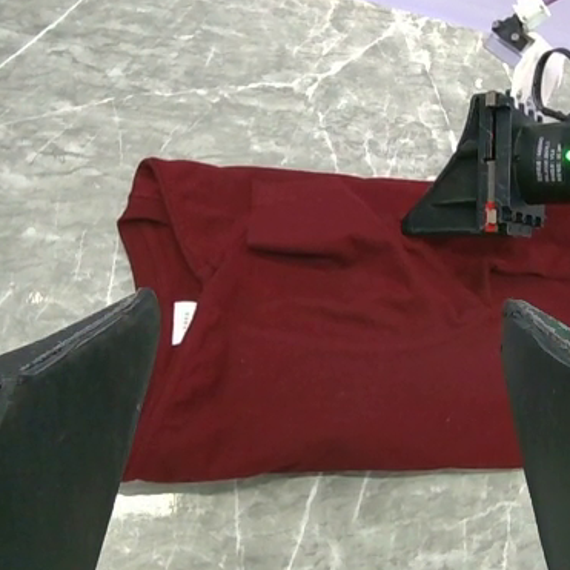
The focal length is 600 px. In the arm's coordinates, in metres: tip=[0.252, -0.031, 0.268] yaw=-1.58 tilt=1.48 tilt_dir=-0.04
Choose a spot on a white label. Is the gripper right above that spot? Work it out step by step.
White label: at (185, 311)
Going straight down, the gripper lands at: (209, 502)
Error right in the image ~ -0.033 m
Error up in the image ~ 0.117 m
Image right, in the arm's axes = (cos(yaw), sin(yaw)) = (cos(-1.58), sin(-1.58)) = (-0.009, -1.000)
Image up, in the arm's axes = (-sin(yaw), cos(yaw)) = (1.000, -0.009)
Move = error right * image right + error up * image up = -0.033 * (-0.009, -1.000) + 0.117 * (1.000, -0.009) = (0.117, 0.032) m
Target = tip + move = (0.252, -0.031) + (0.117, 0.032) = (0.369, 0.001) m
Distance to move = sqrt(0.117**2 + 0.032**2) = 0.121 m
Lined up (within 0.02 m)? 0.121 >= 0.02, so no
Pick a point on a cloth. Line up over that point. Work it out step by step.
Cloth: at (338, 349)
Going straight down, the gripper lands at: (209, 502)
Error right in the image ~ 0.074 m
Error up in the image ~ 0.103 m
Image right, in the arm's axes = (cos(yaw), sin(yaw)) = (cos(-1.58), sin(-1.58)) = (-0.009, -1.000)
Image up, in the arm's axes = (-sin(yaw), cos(yaw)) = (1.000, -0.009)
Move = error right * image right + error up * image up = 0.074 * (-0.009, -1.000) + 0.103 * (1.000, -0.009) = (0.102, -0.075) m
Target = tip + move = (0.252, -0.031) + (0.102, -0.075) = (0.354, -0.106) m
Distance to move = sqrt(0.102**2 + (-0.075)**2) = 0.127 m
Lined up before the move (within 0.02 m)? 0.127 >= 0.02, so no
